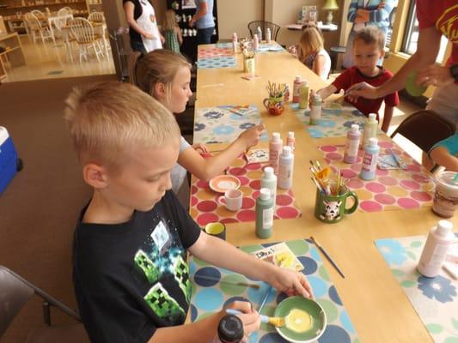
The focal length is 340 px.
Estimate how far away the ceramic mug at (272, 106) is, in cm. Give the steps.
Edge pixels: (263, 104), (284, 104)
Real span ≈ 11.8 cm
Span in pixels = 284 − 263 = 21 px
Depth = focal length × real span / span in pixels = 340 × 11.8 / 21 = 191.0 cm
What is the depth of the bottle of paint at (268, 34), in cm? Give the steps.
Edge pixels: (268, 27), (268, 42)
Real span ≈ 17.5 cm
Span in pixels = 42 − 27 = 15 px
Depth = focal length × real span / span in pixels = 340 × 17.5 / 15 = 396.7 cm
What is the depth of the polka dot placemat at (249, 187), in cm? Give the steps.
Edge pixels: (188, 201), (292, 192)
Real span ≈ 36.3 cm
Span in pixels = √((292 − 188)² + (201 − 192)²) = 104 px
Depth = focal length × real span / span in pixels = 340 × 36.3 / 104 = 118.7 cm
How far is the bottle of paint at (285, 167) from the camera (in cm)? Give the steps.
Edge pixels: (288, 145), (284, 189)
Real span ≈ 15.8 cm
Span in pixels = √((288 − 284)² + (189 − 145)²) = 44 px
Depth = focal length × real span / span in pixels = 340 × 15.8 / 44 = 122.1 cm
